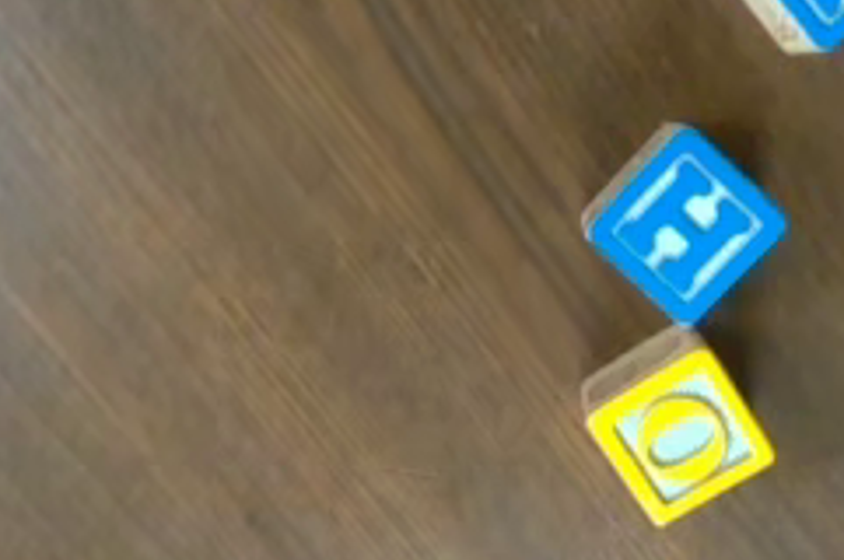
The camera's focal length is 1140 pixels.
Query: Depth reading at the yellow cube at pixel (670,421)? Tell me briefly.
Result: Somewhere near 24.5 cm.
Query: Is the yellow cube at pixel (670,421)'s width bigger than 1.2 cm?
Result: yes
